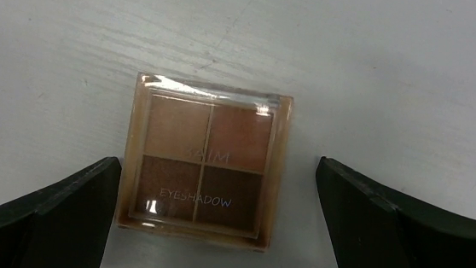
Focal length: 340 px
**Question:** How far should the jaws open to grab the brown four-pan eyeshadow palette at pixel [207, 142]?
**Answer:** 6.7 cm

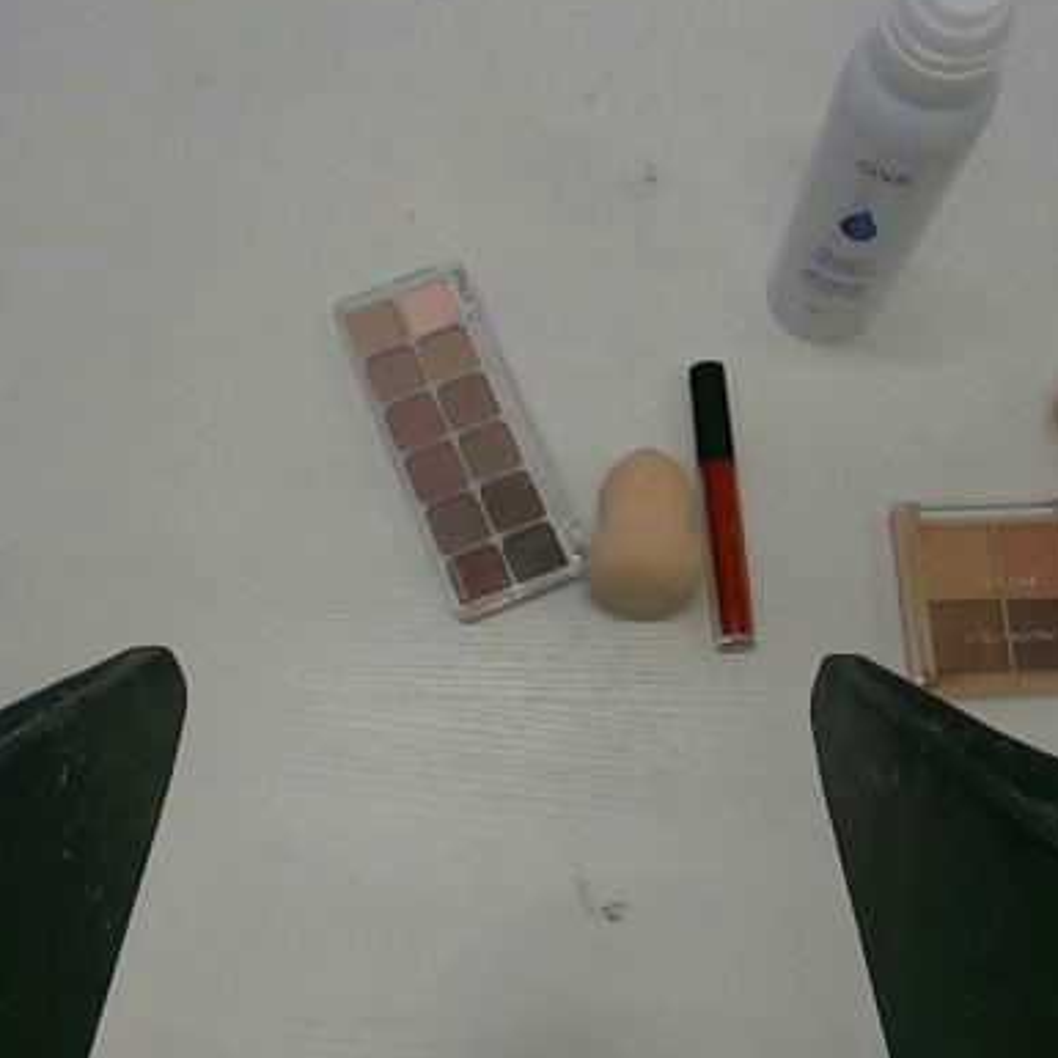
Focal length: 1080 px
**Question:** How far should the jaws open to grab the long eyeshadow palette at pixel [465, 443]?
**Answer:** 5.1 cm

